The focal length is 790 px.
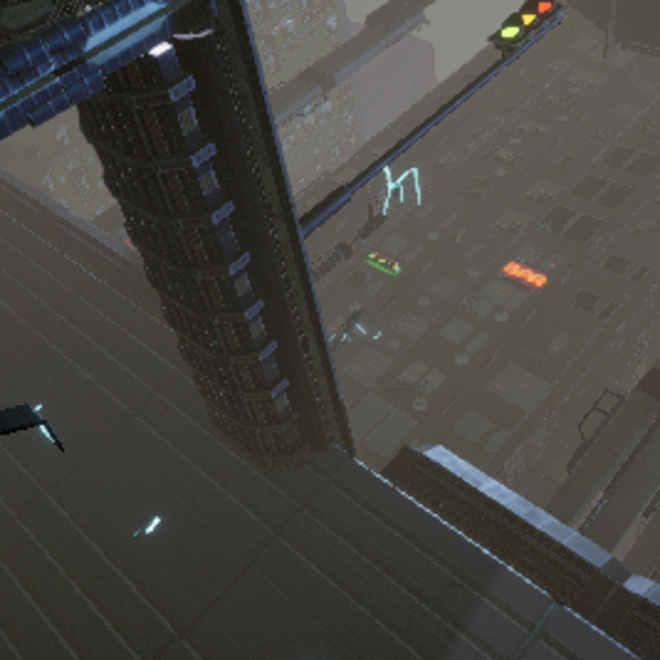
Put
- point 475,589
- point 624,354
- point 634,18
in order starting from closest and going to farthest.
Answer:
point 475,589 < point 634,18 < point 624,354

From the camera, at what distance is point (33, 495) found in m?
21.8

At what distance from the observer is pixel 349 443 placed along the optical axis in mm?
21123

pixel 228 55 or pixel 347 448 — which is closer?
pixel 228 55

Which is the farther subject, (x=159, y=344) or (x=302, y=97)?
(x=302, y=97)

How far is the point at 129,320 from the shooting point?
25.8 m

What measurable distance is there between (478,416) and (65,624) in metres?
20.6

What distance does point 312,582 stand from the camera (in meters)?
18.9

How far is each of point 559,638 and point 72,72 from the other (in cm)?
1462

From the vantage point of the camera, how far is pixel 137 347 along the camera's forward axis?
24.9 metres

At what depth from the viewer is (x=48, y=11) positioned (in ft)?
43.0

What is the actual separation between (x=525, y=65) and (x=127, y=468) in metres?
40.4

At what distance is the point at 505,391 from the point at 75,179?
4811 cm

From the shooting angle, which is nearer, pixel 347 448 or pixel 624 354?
pixel 347 448

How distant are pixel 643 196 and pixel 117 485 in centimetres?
3191

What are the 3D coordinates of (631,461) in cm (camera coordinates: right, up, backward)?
(919, -391, -2513)

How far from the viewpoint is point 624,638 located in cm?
1768

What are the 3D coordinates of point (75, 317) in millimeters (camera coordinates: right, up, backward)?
(-8599, 482, -26286)

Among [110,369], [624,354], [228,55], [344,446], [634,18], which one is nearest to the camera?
[228,55]

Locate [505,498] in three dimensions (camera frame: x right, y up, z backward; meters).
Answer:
(4.37, -4.14, -20.55)

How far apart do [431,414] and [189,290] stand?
18818 millimetres

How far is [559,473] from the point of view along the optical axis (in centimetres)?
4095

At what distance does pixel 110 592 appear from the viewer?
64.1 ft
